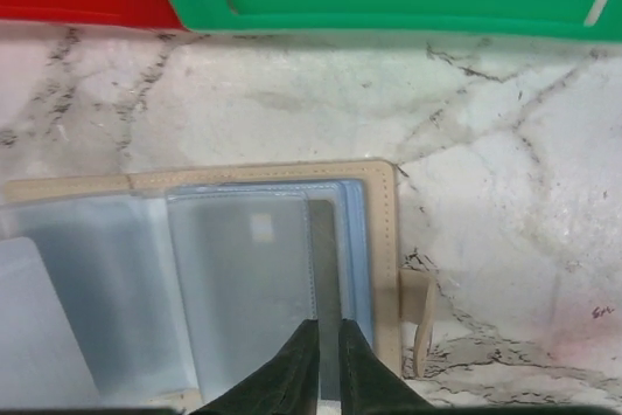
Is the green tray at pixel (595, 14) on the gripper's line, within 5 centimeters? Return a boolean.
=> False
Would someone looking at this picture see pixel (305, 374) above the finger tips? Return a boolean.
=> False
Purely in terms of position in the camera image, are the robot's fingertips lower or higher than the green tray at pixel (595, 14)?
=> Lower
